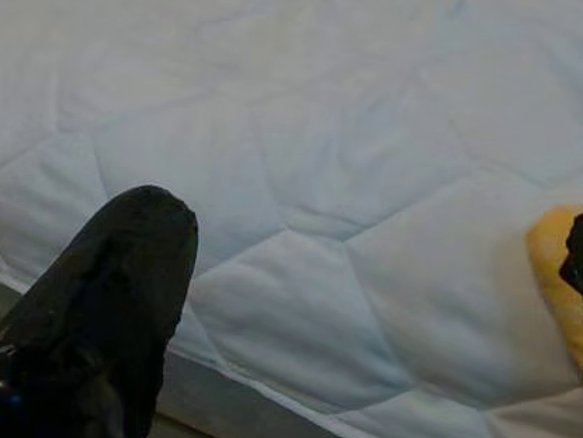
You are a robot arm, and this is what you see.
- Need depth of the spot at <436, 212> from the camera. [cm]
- Somewhere near 30.9cm.
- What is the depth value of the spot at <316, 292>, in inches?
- About 13.0in from the camera.
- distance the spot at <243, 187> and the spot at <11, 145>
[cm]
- Around 19.5cm.
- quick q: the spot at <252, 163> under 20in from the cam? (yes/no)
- Yes.
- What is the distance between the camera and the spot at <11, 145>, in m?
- I'd say 0.433m.
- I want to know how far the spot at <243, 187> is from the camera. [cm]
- 35.6cm.
